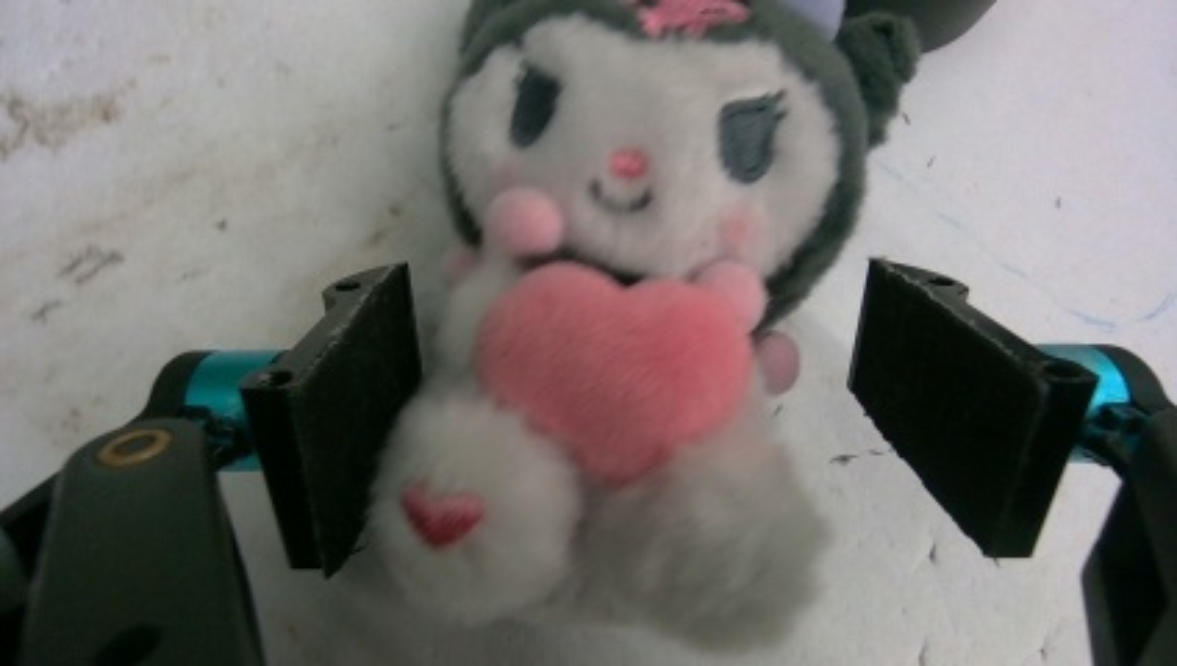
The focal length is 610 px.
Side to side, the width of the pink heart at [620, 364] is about 2.5 centimeters.
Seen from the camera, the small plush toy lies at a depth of 7.4 centimeters.
